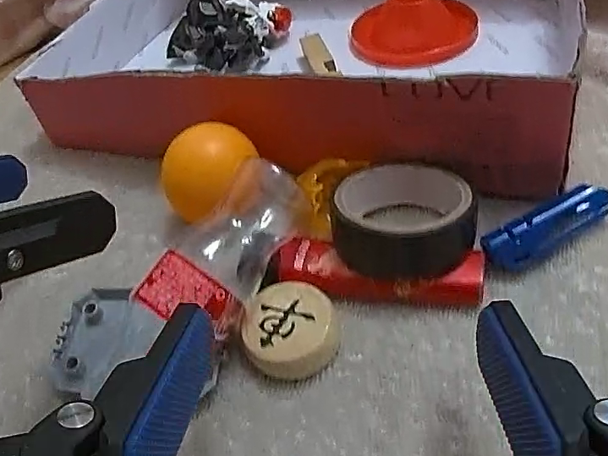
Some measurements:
In a depth visualization where nearer surfaces are drawn brighter, which would appear darker, the wooden disc or the red cone?
A. the red cone B. the wooden disc
A
A crop window is centered on the blue clip. To re-center it on the wooden block at [320, 53], which way should it slide, left or right?
A. left B. right
A
Which half, bottom or top, does the red tube occupy after the frame is given a three-quarter turn anticlockwise?
A. bottom B. top
A
Picture this frame reflected across its horizontal center line. On which side of the wooden disc, left or right, does the red tube land?
A. right B. left
A
A robot must accept the correct claim about distance to the camera. Which does it accept: the red cone is nearer or the wooden disc is nearer?
A. the red cone is nearer B. the wooden disc is nearer
B
Going sideways from the right border of the picture to the orange ball, would the path cross the blue clip's horizontal position?
A. no B. yes
B
